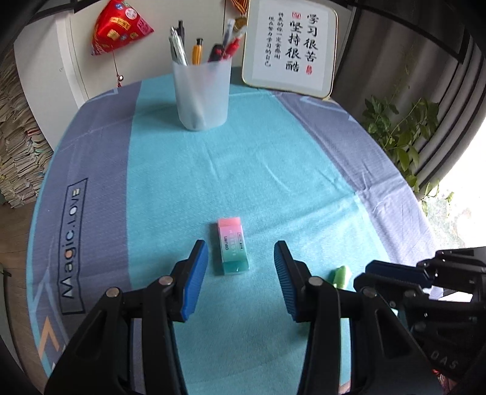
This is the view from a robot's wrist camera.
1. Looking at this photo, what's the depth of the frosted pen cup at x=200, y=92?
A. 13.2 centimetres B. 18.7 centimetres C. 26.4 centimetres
B
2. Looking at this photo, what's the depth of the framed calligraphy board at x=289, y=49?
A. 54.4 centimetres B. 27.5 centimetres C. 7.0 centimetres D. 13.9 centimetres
B
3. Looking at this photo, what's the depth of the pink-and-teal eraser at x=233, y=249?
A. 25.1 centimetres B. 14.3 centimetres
B
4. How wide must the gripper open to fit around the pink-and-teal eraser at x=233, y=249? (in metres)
0.020 metres
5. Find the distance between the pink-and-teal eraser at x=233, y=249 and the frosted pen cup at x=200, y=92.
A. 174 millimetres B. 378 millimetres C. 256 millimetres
A
